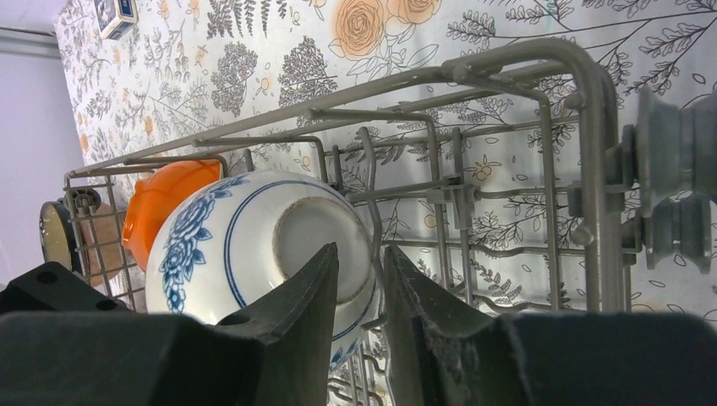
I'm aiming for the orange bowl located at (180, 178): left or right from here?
left

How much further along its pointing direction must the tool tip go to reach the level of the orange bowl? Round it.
12 centimetres

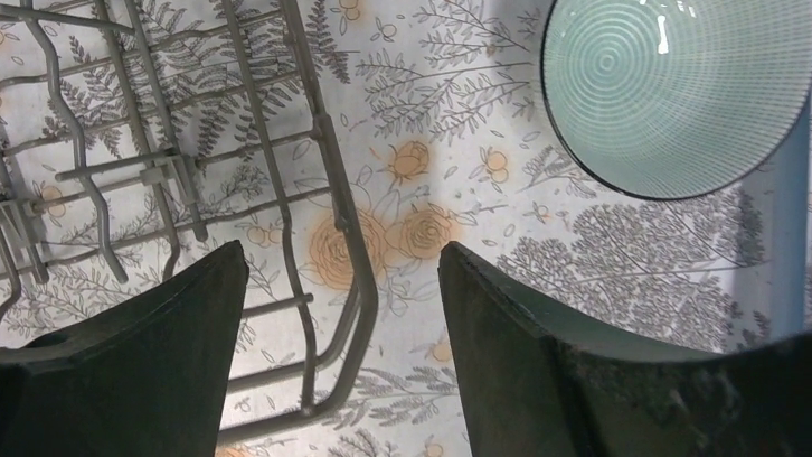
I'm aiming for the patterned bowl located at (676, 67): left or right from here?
right

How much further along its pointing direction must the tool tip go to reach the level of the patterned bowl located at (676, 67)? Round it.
11 centimetres

